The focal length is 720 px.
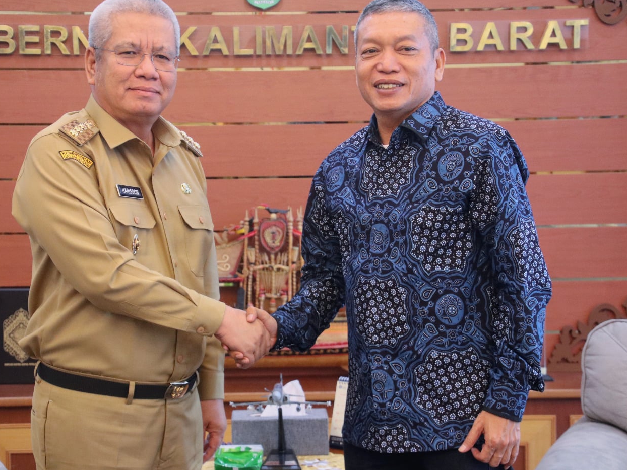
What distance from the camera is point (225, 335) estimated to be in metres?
1.82

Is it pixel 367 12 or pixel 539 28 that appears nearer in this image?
pixel 367 12

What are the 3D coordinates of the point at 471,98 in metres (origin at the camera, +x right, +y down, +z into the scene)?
(0.77, -0.66, 3.52)

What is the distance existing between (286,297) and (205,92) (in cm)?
107

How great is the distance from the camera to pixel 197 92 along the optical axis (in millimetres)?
3431

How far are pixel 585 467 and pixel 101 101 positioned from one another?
1.66m

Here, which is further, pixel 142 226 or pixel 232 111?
pixel 232 111

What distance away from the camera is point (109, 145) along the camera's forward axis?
1766 mm

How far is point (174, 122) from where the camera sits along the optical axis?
3.45m

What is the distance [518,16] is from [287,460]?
241 centimetres

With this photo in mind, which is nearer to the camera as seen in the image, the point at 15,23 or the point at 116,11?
the point at 116,11

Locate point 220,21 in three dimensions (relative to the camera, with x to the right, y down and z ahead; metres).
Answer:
(-0.45, -1.03, 3.42)

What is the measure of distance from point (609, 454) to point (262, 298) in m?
1.57

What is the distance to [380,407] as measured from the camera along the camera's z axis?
5.41 feet

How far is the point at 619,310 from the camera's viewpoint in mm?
3580

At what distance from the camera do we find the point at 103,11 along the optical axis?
5.82 ft

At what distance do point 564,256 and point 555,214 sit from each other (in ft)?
0.69

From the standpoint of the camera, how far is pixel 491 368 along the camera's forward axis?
162cm

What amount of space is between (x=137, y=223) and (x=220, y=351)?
50 cm

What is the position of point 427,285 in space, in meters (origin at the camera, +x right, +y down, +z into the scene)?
(0.26, 0.11, 1.63)

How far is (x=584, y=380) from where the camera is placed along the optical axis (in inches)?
98.8
